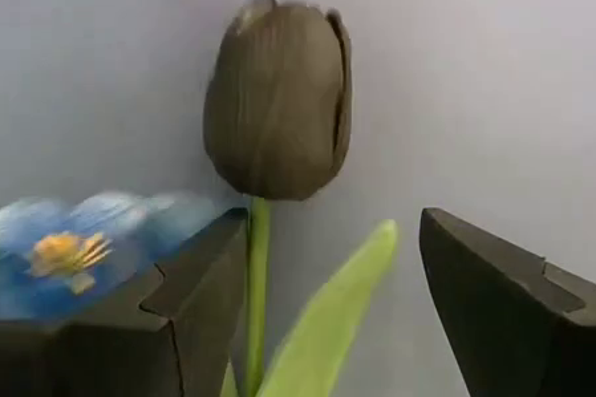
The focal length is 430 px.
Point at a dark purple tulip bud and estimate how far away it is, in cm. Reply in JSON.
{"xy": [278, 94], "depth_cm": 9.1}
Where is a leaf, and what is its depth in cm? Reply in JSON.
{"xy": [339, 300], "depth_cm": 12.1}
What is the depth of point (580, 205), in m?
0.132
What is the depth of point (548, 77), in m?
0.132
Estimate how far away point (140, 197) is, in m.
0.122
